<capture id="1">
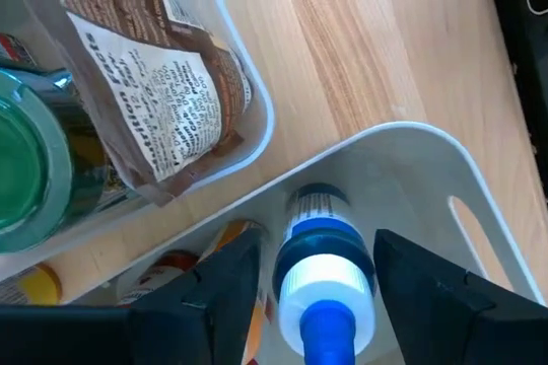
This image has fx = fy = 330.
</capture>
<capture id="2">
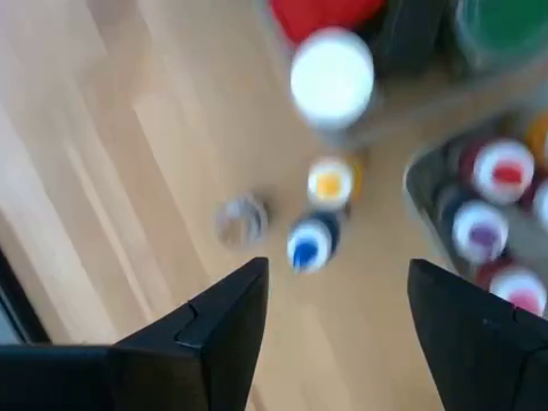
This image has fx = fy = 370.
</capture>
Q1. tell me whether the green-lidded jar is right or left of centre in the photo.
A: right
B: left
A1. A: right

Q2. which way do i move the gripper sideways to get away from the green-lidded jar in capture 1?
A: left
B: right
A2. B: right

